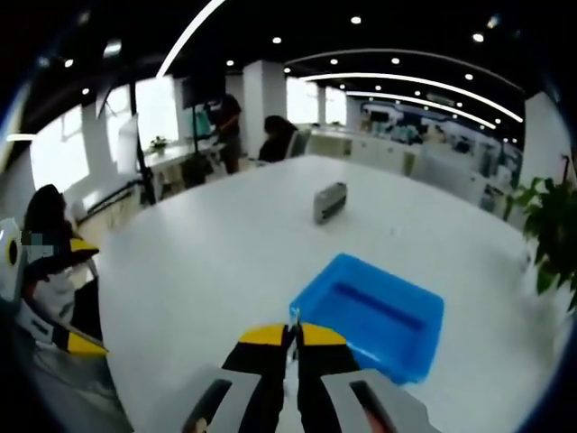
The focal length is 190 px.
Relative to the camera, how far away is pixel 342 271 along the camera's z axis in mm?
267

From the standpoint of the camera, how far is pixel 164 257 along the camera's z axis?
0.339 meters

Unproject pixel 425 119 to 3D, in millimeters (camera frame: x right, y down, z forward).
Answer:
(3452, -2855, 3391)

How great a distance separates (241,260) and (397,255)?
0.300 m

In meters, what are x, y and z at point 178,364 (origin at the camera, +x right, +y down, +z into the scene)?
(-0.142, 0.169, 0.165)

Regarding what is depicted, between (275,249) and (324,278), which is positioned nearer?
(324,278)

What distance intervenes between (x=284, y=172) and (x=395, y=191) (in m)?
0.456

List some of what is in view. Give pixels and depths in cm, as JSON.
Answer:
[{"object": "blue container", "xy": [371, 317], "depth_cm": 22.7}, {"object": "grey block", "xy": [330, 199], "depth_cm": 41.9}]

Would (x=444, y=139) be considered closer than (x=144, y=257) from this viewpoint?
No

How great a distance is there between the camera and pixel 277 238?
0.392 meters

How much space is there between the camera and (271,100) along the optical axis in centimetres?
330.8

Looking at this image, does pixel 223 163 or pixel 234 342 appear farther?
pixel 223 163

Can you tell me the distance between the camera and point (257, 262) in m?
0.331

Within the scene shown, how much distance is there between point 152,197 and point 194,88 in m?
1.200

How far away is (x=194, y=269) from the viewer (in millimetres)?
314

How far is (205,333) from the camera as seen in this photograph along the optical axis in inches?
8.34

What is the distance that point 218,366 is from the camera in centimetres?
17.4

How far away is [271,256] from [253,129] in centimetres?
407.9
